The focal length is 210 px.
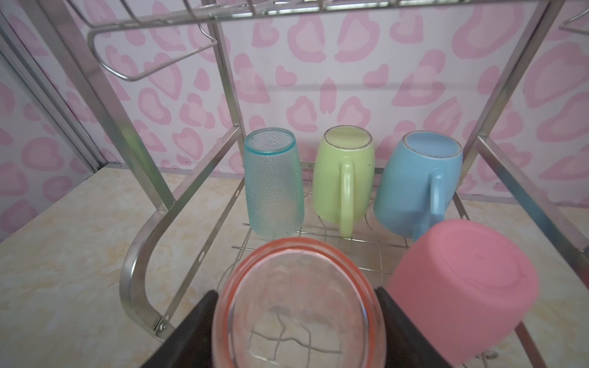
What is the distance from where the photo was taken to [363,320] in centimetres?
7.6

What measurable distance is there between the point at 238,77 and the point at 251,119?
7.3 centimetres

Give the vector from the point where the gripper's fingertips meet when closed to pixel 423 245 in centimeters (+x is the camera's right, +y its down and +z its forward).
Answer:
(9.6, -0.9, 5.5)

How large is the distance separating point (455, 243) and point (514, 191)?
0.107 m

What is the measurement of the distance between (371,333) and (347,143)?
0.190 meters

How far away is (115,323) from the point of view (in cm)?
25.8

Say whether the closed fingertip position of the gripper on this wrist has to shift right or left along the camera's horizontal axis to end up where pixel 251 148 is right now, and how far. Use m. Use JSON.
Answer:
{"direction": "left", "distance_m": 0.042}

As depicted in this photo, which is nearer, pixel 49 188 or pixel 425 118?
pixel 425 118

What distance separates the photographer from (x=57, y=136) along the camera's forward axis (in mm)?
479

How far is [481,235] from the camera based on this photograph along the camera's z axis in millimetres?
141

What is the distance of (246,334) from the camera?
7.3 centimetres

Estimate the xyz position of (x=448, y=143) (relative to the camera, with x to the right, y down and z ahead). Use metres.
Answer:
(0.166, -0.042, 0.220)

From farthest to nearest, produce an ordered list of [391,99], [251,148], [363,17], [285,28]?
[391,99], [285,28], [363,17], [251,148]

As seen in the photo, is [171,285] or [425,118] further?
[425,118]

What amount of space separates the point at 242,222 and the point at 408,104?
333 mm

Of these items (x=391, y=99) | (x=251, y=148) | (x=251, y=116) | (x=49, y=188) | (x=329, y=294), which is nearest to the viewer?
(x=329, y=294)

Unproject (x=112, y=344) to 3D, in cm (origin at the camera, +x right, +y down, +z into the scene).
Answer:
(-21.3, 17.6, 24.2)

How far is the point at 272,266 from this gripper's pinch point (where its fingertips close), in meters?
0.021

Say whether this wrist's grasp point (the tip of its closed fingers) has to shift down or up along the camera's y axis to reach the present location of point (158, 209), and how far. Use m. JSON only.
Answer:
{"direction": "up", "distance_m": 0.031}

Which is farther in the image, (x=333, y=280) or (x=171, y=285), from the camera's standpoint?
(x=171, y=285)

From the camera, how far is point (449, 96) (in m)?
0.314

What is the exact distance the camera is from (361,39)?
29.4 centimetres

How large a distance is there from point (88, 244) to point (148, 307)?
0.954 feet

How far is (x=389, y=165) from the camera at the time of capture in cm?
24.6

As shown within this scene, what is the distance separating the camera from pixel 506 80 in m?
0.205

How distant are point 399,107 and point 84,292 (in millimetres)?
538

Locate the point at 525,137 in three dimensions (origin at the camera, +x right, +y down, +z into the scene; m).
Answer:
(0.370, -0.071, 0.327)
